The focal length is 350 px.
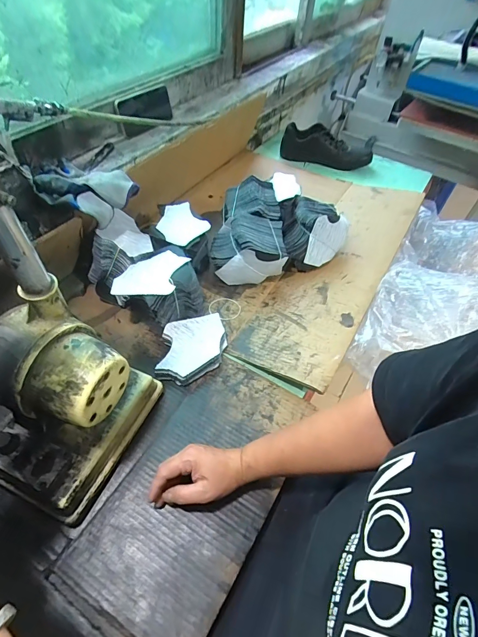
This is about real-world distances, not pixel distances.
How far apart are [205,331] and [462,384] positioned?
436 mm

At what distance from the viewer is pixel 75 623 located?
0.40 meters

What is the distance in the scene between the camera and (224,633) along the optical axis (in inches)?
16.21

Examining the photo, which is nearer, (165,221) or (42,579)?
(42,579)

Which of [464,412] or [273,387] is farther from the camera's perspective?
[273,387]

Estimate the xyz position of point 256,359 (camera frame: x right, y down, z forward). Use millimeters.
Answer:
(30, 73, 614)

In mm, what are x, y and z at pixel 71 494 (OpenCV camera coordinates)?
(-208, 220, 436)

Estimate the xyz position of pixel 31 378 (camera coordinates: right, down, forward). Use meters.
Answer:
(-0.228, 0.066, 0.384)

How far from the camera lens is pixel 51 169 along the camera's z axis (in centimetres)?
63.9

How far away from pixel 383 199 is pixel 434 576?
87.0 centimetres

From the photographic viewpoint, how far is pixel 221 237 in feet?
2.52

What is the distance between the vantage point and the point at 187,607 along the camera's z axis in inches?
16.36

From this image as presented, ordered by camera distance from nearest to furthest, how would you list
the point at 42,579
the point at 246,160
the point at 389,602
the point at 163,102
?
the point at 389,602
the point at 42,579
the point at 163,102
the point at 246,160

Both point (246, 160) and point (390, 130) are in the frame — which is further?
point (390, 130)

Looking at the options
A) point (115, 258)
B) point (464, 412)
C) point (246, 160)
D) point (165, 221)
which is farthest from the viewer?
point (246, 160)

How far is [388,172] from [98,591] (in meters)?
1.22

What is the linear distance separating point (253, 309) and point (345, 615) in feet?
1.67

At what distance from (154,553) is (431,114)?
1450 millimetres

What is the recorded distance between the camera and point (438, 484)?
0.769 feet

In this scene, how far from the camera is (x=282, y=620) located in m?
0.40

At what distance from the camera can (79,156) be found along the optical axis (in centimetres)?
75.1

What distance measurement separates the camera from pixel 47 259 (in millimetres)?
606

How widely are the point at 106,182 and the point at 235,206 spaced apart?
26.6 centimetres
